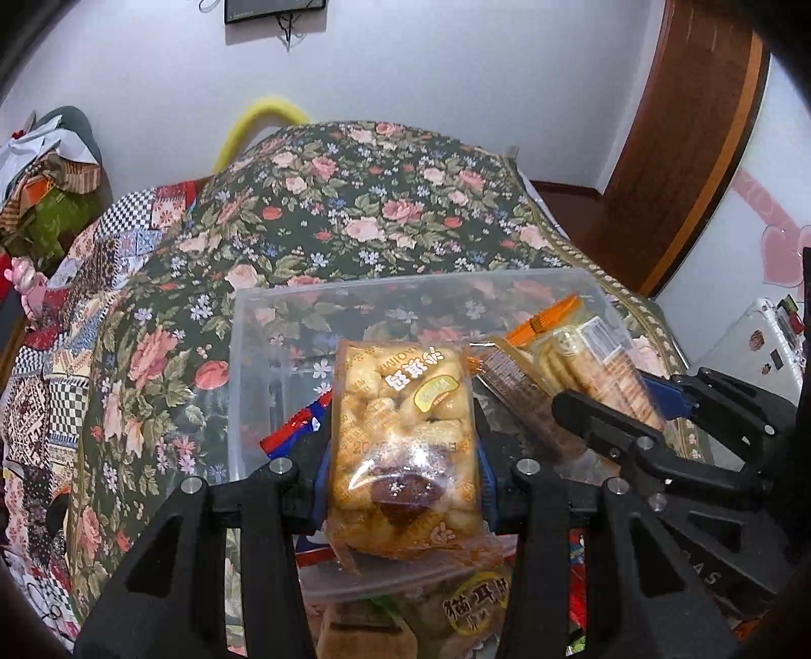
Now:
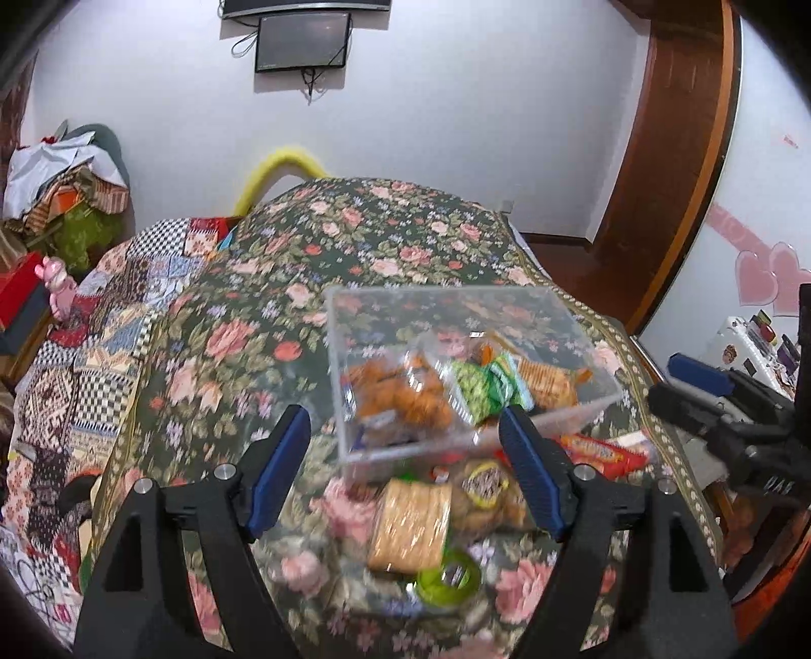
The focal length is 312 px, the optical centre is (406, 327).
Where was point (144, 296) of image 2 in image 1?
[113, 279]
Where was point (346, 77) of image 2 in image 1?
[328, 18]
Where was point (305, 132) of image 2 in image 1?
[285, 80]
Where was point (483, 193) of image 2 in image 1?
[483, 138]
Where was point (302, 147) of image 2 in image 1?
[282, 96]
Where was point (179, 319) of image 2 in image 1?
[112, 325]
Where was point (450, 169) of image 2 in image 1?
[449, 112]
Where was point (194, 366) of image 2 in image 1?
[119, 394]
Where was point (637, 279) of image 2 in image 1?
[651, 237]
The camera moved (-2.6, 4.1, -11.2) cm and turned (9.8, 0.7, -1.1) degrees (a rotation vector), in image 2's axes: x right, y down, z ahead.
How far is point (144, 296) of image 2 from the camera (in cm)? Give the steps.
Same point in image 1: (113, 279)
Lens distortion: too large to triangulate
Depth by eye ≈ 64.3 cm
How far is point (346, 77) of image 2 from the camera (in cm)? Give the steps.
Same point in image 1: (328, 18)
Lens distortion: too large to triangulate
Depth by eye ≈ 103.1 cm
